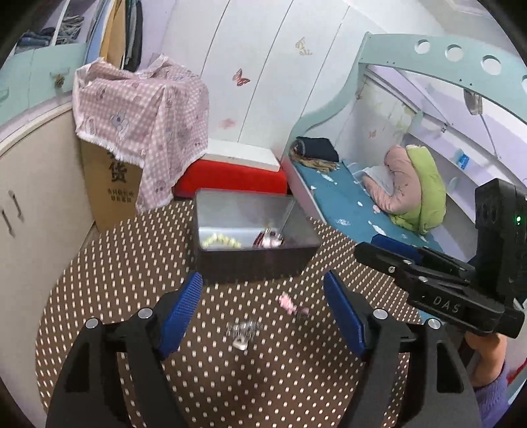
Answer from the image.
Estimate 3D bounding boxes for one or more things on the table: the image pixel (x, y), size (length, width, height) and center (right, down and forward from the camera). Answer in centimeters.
- gray storage box: [241, 216], [14.7, 10.0, 6.7], [-1.6, 3.0, 25.7] cm

